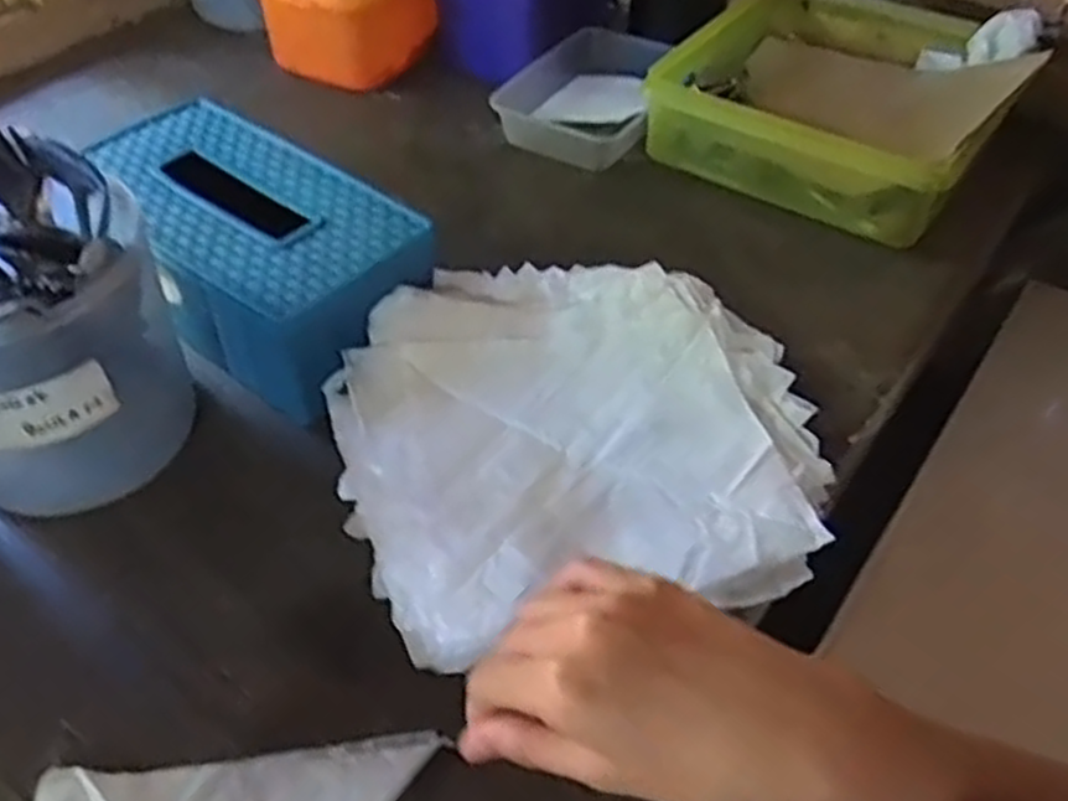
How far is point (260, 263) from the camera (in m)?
0.566
